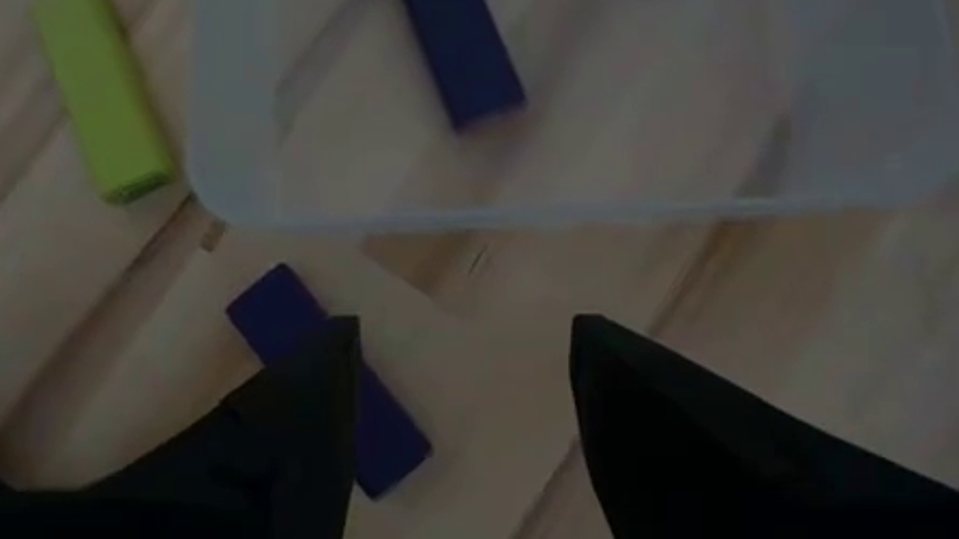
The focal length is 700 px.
- Which side of the yellow-green block at pixel x=104, y=91 would I tap, left or right as seen in the image, to move it closer to the purple block at pixel x=451, y=11?
- left
- In a horizontally flipped copy of this photo, is the yellow-green block at pixel x=104, y=91 to the left or right of the purple block at pixel x=451, y=11?
- right
